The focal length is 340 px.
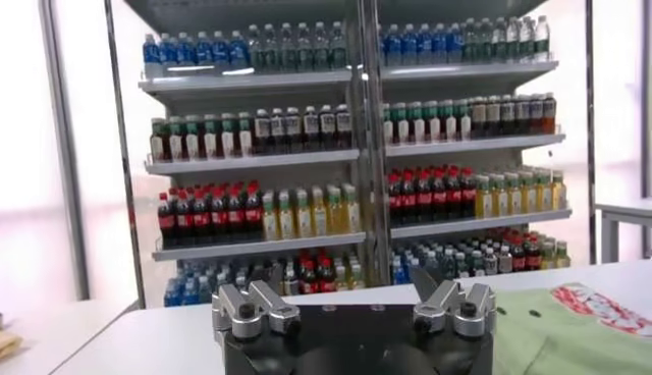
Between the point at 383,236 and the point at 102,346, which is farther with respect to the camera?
the point at 383,236

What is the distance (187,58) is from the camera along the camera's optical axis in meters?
1.408

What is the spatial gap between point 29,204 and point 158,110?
3.291 feet

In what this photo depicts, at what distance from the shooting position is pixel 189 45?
1408mm

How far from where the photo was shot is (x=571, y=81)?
164.1 cm

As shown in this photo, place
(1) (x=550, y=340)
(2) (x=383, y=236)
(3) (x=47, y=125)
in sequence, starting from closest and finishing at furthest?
(1) (x=550, y=340) < (2) (x=383, y=236) < (3) (x=47, y=125)

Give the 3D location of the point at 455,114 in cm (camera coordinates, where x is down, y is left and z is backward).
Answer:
(-35.8, -59.4, -153.4)

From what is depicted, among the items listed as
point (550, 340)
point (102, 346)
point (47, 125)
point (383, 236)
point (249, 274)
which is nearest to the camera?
point (550, 340)

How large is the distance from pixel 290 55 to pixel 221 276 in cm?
99.8

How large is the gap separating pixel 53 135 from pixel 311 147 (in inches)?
62.20

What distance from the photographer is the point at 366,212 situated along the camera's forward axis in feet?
4.740

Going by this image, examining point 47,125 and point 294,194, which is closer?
point 294,194

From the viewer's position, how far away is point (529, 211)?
1.562 meters

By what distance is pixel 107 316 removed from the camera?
60.0 cm

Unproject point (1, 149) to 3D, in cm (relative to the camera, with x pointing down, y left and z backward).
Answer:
(-24.8, 184.1, -189.1)

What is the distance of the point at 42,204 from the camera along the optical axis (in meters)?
1.933

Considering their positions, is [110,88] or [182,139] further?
[110,88]

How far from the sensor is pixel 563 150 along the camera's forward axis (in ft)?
5.630

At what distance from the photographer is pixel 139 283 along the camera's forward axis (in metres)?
1.299

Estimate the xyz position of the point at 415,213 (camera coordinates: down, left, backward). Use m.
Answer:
(0.093, -0.404, -1.526)

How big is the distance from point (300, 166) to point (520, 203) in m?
1.070

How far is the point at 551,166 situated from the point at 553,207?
13.13 inches

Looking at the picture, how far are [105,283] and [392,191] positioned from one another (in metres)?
1.855
